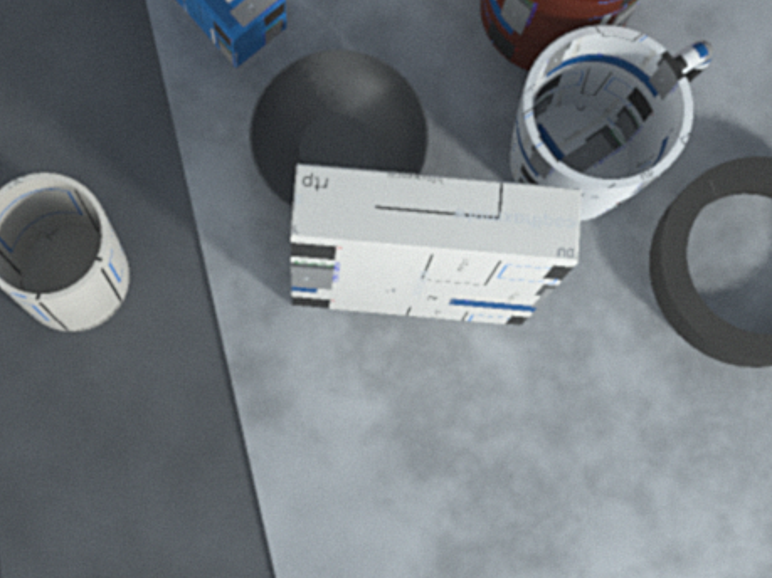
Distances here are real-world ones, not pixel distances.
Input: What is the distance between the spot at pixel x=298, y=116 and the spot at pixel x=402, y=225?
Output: roughly 17.2 cm
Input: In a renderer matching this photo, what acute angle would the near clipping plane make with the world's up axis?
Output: roughly 78 deg
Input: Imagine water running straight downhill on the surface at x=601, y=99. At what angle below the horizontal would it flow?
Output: roughly 84 deg
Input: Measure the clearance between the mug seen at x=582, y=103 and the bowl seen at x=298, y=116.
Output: roughly 4.1 cm
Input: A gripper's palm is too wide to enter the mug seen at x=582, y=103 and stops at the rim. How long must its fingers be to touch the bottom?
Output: roughly 8.2 cm
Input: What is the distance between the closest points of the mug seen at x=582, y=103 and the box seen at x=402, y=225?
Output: roughly 2.3 cm
